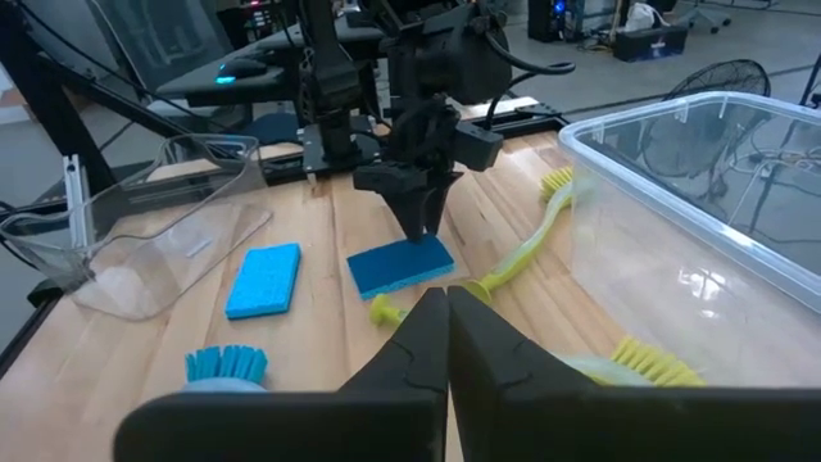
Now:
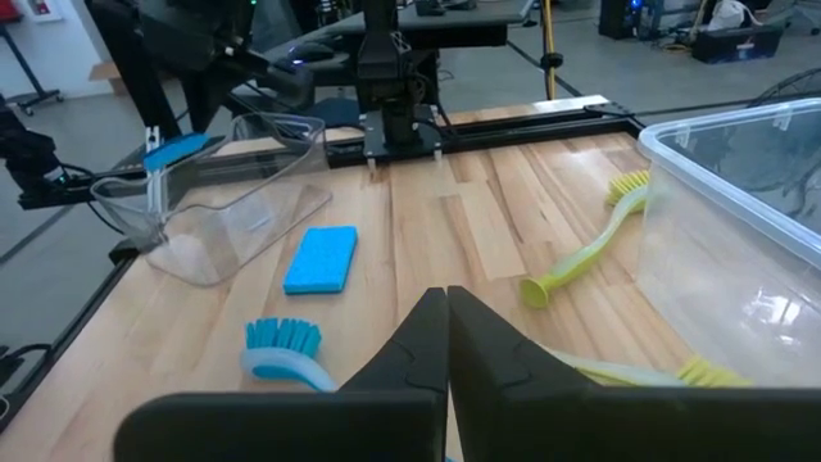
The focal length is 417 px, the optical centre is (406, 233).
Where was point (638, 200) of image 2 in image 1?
[568, 195]
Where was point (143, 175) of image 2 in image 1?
[64, 207]
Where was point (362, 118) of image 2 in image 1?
[300, 133]
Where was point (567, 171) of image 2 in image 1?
[503, 171]
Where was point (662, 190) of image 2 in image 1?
[586, 184]
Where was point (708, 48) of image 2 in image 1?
[627, 47]
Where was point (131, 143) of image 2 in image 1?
[53, 174]
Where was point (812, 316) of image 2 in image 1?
[722, 291]
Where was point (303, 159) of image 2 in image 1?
[238, 179]
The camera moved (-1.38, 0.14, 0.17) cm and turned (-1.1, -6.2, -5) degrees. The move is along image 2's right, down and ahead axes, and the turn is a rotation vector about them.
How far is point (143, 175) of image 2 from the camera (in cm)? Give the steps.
Same point in image 1: (64, 207)
Lens distortion: small
With the camera's turn undone = (64, 207) rotated by (1.1, 6.2, 5) degrees = (136, 176)
Shift in x = 136 - 143 = -7 px, too small to triangulate
Estimated depth: about 68.5 cm
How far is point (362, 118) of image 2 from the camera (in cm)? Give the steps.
Same point in image 1: (300, 133)
Lens distortion: small
With the camera's turn undone = (300, 133) rotated by (1.1, 6.2, 5) degrees = (356, 120)
Shift in x = 356 - 362 = -6 px, too small to triangulate
Estimated depth: about 78.8 cm
